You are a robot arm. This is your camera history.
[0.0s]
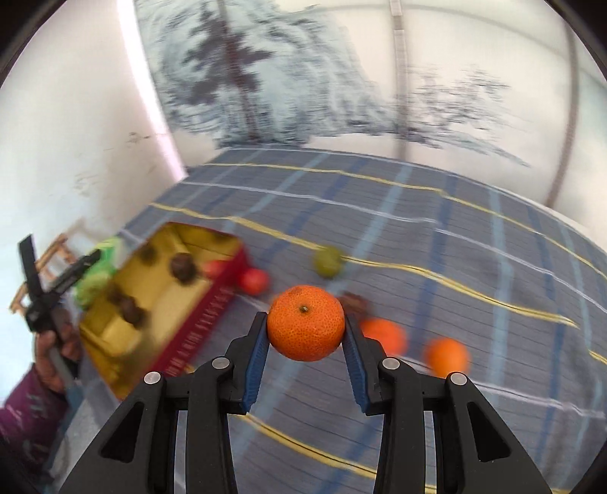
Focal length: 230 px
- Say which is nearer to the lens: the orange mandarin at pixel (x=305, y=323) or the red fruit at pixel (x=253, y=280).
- the orange mandarin
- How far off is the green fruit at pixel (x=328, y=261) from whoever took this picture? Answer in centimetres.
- 26.0 cm or so.
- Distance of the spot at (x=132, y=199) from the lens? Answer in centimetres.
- 87.7 cm, roughly.
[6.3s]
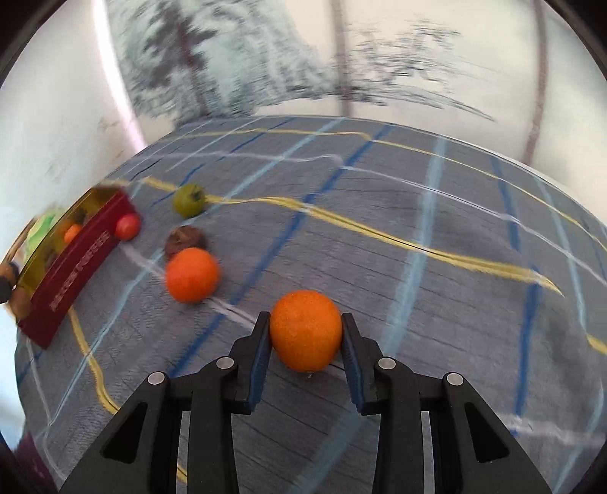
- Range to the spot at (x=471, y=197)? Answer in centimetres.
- That's 21.0 cm.
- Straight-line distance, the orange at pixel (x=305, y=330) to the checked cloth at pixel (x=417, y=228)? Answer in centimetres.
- It's about 14.0 cm.
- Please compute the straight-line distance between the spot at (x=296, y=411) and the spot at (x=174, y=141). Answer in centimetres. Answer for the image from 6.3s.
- Around 65.4 cm, point to point.
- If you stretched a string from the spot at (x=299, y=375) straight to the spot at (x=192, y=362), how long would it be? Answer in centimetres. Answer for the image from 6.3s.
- Approximately 6.9 cm.
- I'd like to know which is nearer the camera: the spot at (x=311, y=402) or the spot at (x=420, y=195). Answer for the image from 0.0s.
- The spot at (x=311, y=402), I think.
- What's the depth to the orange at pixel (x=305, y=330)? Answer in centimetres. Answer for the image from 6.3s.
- Roughly 9.7 cm.
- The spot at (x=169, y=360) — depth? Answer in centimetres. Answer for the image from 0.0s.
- About 18.8 cm.
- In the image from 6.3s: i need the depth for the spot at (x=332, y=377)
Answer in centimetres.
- I'd estimate 11.7 cm.
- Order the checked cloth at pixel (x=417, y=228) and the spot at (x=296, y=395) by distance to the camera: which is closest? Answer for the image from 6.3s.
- The spot at (x=296, y=395) is in front.
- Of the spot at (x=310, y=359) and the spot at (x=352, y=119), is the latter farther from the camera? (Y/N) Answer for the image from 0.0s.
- Y
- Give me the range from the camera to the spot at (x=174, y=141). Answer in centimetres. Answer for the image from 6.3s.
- Roughly 49.9 cm from the viewpoint.
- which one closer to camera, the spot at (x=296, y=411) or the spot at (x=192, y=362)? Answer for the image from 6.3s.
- The spot at (x=296, y=411) sits closer.
